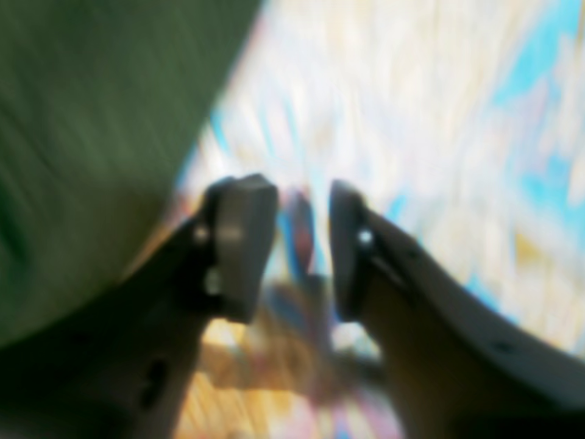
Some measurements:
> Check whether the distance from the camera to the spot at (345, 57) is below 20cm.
Yep.
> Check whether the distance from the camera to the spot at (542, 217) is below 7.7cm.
Nope.
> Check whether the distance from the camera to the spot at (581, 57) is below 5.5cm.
Nope.
